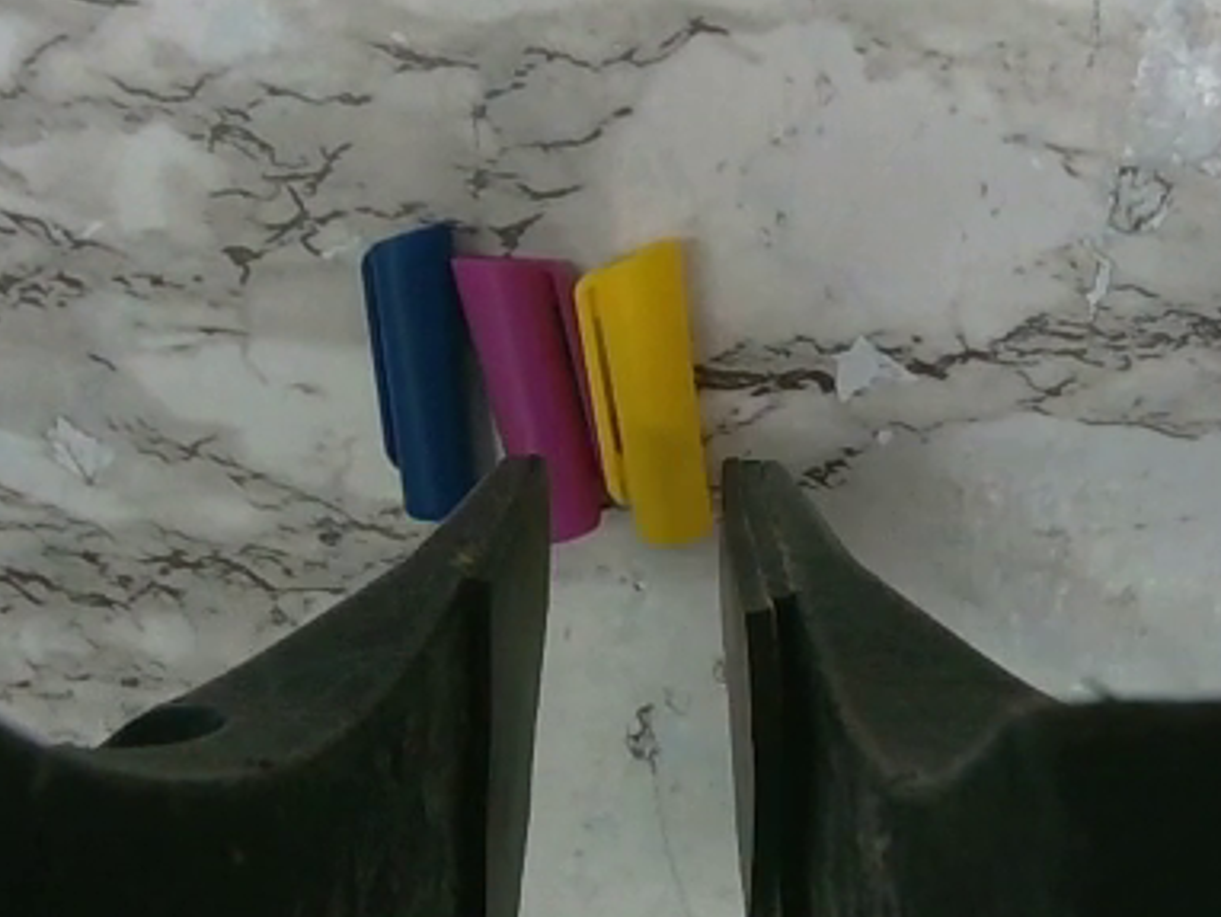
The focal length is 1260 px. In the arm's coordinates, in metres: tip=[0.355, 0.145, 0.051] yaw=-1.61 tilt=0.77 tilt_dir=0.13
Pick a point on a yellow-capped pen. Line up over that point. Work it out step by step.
Yellow-capped pen: pixel (634, 301)
Going straight down, the gripper lands at: (669, 436)
Error right in the image ≈ -0.005 m
Error up in the image ≈ 0.019 m
Image right, in the arm's axes = (cos(yaw), sin(yaw)) = (cos(-1.61), sin(-1.61)) = (-0.039, -0.999)
Image up, in the arm's axes = (-sin(yaw), cos(yaw)) = (0.999, -0.039)
Move = error right · image right + error up · image up = -0.005 · (-0.039, -0.999) + 0.019 · (0.999, -0.039) = (0.019, 0.004) m
Target = tip + move = (0.355, 0.145) + (0.019, 0.004) = (0.374, 0.149) m
Length of the move = √(0.019² + 0.004²) = 0.019 m
Lined up before moving (within 0.02 m)? 0.019 < 0.02, so yes
